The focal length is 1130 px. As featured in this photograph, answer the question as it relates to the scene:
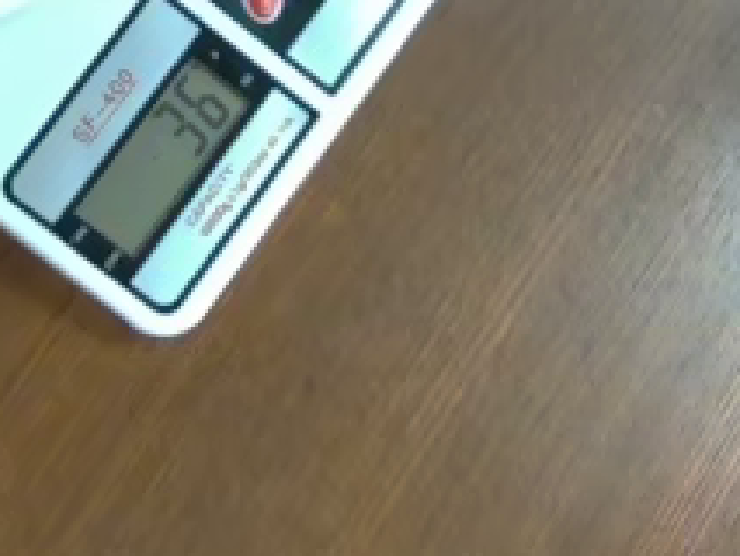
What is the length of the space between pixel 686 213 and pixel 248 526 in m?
0.152

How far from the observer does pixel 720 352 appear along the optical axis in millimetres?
341

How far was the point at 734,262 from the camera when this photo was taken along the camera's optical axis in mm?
345

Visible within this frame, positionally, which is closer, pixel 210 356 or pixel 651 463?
pixel 210 356

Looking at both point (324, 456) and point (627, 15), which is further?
point (627, 15)

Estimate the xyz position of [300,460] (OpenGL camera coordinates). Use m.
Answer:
(-0.020, -0.049, -0.309)

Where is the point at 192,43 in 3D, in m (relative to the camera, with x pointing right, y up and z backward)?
(-0.047, 0.061, -0.293)

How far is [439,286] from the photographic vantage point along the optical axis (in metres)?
0.323

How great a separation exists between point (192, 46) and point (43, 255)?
0.067 meters

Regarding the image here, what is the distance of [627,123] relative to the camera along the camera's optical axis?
1.120 feet

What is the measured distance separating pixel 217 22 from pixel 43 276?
0.269 ft

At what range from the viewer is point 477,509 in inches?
12.56

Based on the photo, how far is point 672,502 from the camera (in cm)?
33.3

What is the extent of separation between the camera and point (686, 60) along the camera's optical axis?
1.140 feet

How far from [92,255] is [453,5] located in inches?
5.03

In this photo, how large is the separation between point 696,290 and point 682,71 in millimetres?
63

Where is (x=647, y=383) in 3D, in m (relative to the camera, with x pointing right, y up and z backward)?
(0.074, -0.029, -0.335)

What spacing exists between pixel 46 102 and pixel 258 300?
3.10 inches

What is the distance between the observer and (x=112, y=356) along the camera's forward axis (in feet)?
0.981

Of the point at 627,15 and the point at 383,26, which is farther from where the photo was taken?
the point at 627,15

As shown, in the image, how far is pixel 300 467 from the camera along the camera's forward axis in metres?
0.308
